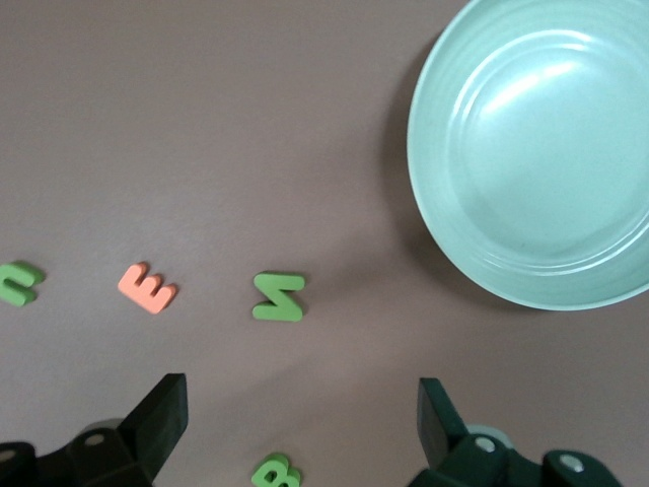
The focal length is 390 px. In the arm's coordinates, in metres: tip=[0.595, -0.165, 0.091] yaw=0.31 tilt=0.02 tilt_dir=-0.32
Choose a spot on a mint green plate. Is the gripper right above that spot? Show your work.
Mint green plate: pixel (528, 127)
Spot straight below the gripper: (309, 326)
Offset right in the image ≈ 0.140 m
Offset up in the image ≈ 0.125 m
Image right, in the arm's axes = (cos(yaw), sin(yaw)) = (cos(0.31), sin(0.31)) = (0.952, 0.305)
Image up, in the arm's axes = (-sin(yaw), cos(yaw)) = (-0.305, 0.952)
Move = offset right × image right + offset up × image up = 0.140 × (0.952, 0.305) + 0.125 × (-0.305, 0.952) = (0.095, 0.162) m
Goal = tip + move = (0.595, -0.165) + (0.095, 0.162) = (0.690, -0.003) m
Length of the move = √(0.095² + 0.162²) = 0.188 m
Lined up (within 0.02 m)? 0.188 ≥ 0.02, so no
